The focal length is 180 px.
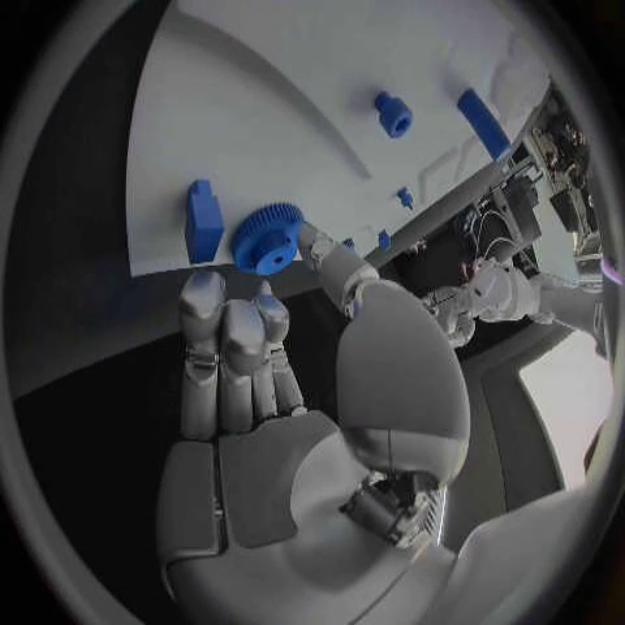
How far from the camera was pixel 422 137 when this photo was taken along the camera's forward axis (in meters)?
0.095

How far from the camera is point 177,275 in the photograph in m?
0.118

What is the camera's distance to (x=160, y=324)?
6.35 inches

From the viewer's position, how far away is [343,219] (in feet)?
0.574

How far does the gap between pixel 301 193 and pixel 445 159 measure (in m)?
0.171

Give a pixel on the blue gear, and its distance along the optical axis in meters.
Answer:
[270,237], 0.114 meters

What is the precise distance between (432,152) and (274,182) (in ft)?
0.525

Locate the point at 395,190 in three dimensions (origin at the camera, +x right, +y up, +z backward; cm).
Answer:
(9.8, 10.9, -16.5)

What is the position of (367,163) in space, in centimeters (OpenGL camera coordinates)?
(4.0, 8.0, -9.7)

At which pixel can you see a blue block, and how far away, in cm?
(203,219), 5.8 cm

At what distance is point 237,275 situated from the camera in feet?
0.577

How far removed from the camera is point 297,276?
288mm

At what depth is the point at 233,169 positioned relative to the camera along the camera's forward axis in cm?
7.0

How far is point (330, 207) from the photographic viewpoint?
14.4 centimetres

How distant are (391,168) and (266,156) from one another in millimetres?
112

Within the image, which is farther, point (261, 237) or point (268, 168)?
point (261, 237)

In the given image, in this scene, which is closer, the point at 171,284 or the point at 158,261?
the point at 158,261

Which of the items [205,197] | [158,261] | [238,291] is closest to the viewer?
[205,197]

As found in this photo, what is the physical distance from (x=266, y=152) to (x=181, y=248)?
0.231 feet
